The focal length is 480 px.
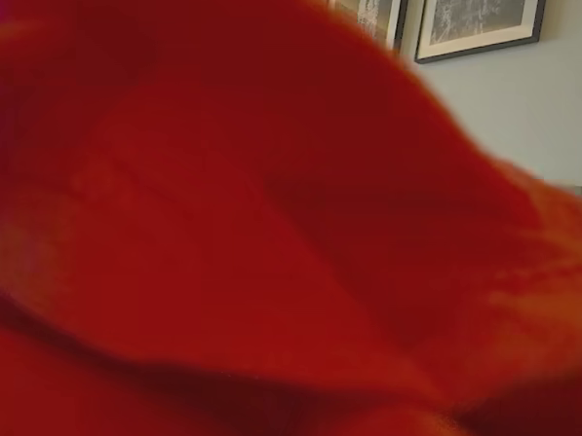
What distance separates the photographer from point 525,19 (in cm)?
144.3

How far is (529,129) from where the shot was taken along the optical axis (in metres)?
1.411

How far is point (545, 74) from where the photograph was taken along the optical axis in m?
1.397

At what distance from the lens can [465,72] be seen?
5.141 ft

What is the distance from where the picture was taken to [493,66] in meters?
1.501

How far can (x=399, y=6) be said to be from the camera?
69.67 inches
